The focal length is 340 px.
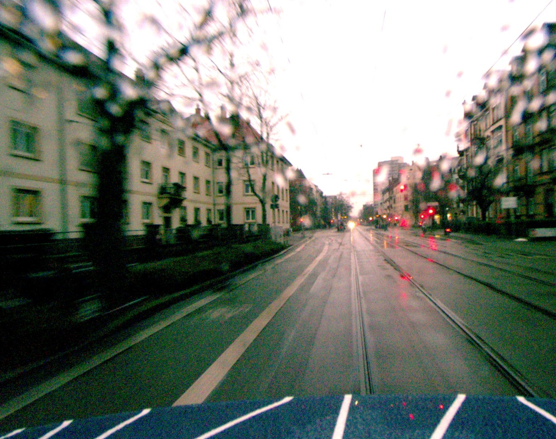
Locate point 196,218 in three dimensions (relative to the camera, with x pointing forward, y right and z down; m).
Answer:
(34.72, -7.27, -0.06)

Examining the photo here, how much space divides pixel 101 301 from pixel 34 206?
14491 millimetres

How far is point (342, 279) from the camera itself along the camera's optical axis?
973cm

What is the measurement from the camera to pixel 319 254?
17933 mm

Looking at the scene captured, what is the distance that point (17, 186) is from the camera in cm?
1784

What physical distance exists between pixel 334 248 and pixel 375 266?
9.25 meters

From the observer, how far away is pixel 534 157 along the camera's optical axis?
2745cm

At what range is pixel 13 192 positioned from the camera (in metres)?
17.6

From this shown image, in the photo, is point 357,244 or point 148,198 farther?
point 148,198

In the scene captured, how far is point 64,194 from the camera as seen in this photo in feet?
66.1

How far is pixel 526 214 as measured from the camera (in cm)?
2854

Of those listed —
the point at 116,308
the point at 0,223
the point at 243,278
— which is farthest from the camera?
the point at 0,223

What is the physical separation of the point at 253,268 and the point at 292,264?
186 cm

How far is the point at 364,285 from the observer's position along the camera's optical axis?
28.6 ft

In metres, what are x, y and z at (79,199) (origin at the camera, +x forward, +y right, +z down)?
(21.12, -10.31, -1.03)

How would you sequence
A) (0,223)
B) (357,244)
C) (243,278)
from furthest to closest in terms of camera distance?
(357,244) → (0,223) → (243,278)

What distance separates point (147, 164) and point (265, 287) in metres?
20.5

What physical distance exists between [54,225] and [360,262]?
15513mm

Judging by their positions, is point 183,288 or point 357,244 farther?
point 357,244

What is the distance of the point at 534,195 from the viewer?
2744 cm

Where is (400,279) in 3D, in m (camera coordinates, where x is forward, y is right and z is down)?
(9.14, 3.59, 1.75)

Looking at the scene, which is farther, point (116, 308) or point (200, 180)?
point (200, 180)

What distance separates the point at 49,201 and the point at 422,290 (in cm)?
1870
